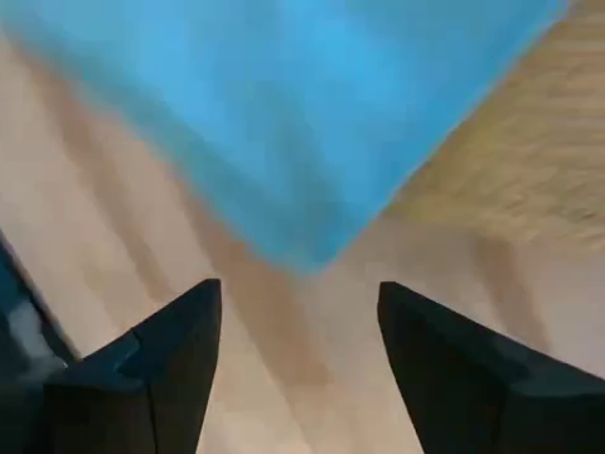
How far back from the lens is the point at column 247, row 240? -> About 5.3 in.
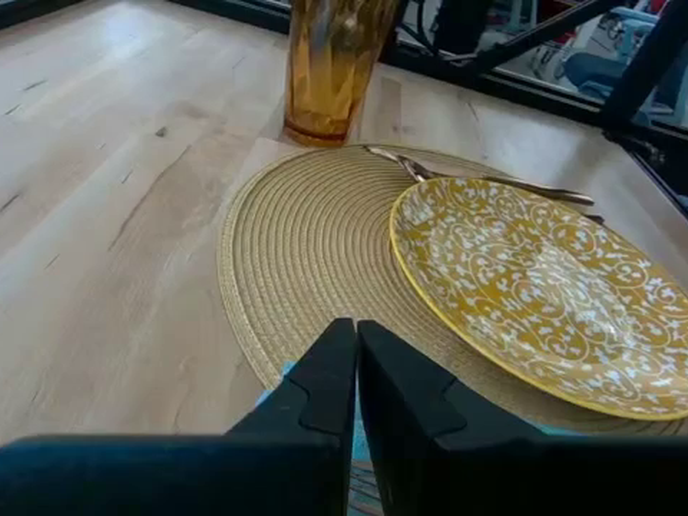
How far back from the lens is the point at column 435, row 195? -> About 14.2 in.
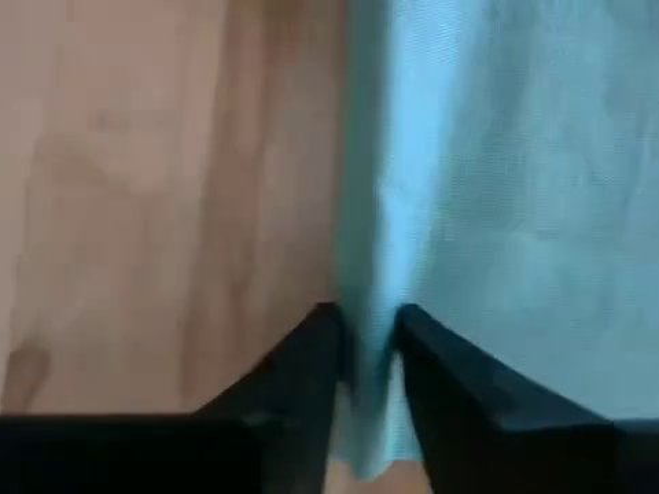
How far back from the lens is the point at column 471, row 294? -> About 4.2 in.
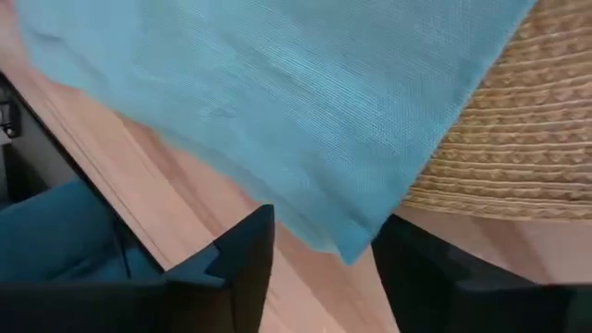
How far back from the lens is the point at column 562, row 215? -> About 3.0 in.
